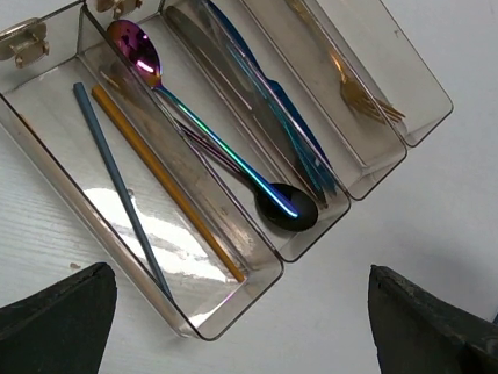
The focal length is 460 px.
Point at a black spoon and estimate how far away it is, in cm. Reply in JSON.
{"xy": [302, 216], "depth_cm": 38.6}
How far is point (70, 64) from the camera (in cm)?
34.6
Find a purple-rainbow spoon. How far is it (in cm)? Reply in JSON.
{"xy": [137, 48], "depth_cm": 34.6}
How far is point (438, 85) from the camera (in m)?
0.416
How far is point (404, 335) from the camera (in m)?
0.112
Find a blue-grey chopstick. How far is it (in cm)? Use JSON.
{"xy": [114, 173], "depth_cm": 34.0}
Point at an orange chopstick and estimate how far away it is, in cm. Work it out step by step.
Location: (167, 180)
Edge pixels: (94, 86), (244, 280)
Apparent size = √((244 - 94)² + (280 - 86)²) = 245 px
Physical size ≈ 19.0 cm
Distance = focal length × physical size / apparent size = 460 × 19.0 / 245 = 35.7 cm
